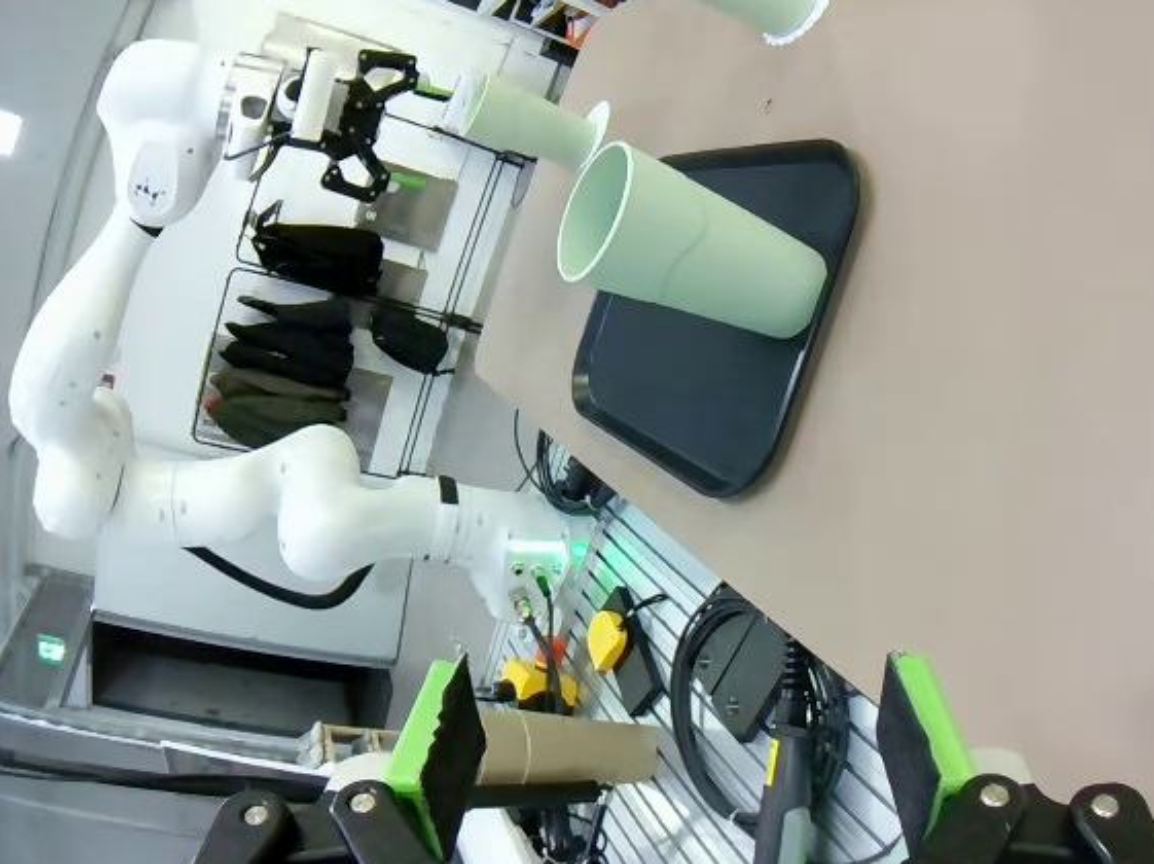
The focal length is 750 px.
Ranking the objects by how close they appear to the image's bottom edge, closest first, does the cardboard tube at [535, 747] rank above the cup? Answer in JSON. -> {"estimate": "yes"}
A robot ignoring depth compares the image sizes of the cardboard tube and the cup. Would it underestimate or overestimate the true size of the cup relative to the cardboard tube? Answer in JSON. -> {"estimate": "overestimate"}
